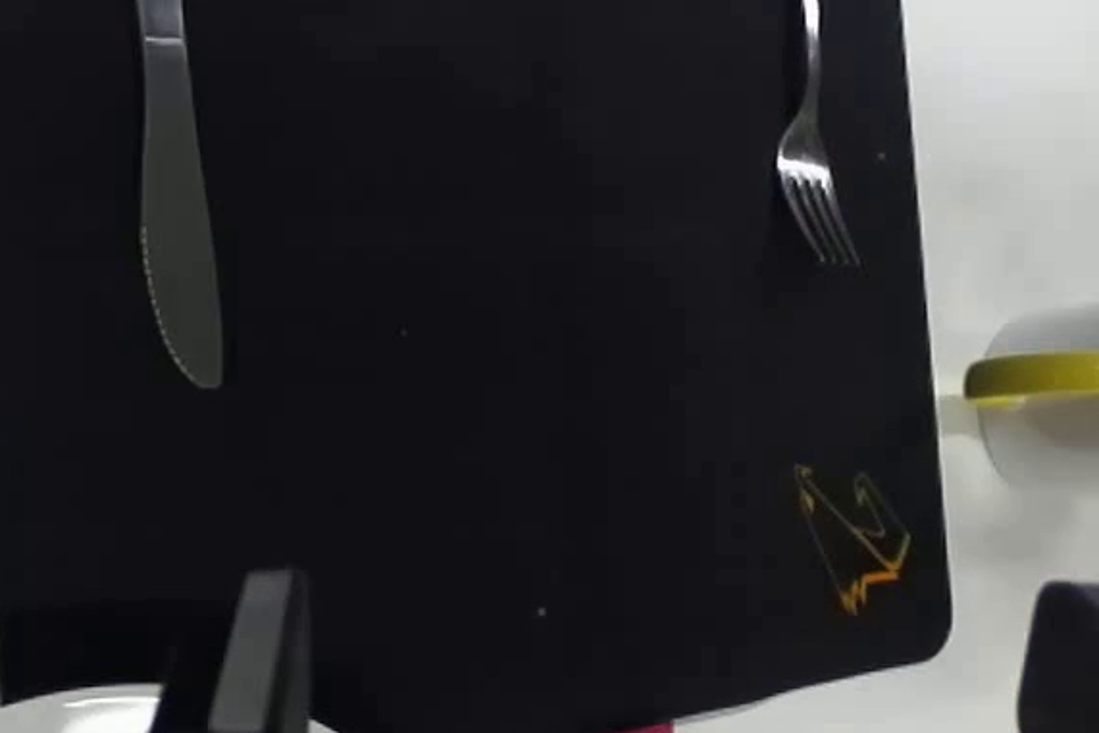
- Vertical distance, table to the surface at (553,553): 0.00 m.
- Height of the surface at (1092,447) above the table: 0.05 m.
